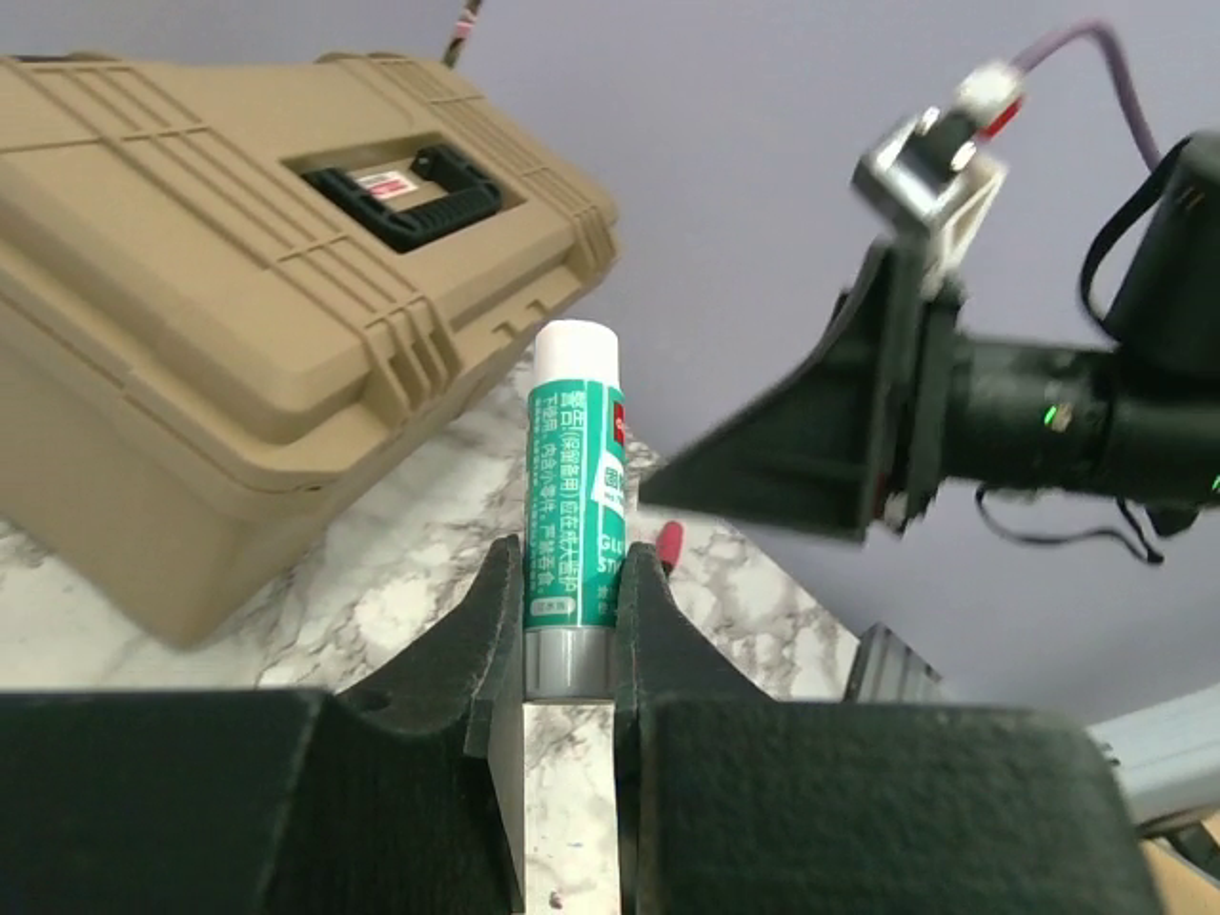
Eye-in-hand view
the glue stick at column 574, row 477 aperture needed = 1.8 cm
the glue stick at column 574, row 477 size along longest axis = 7.2 cm
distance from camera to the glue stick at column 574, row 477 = 13.6 cm
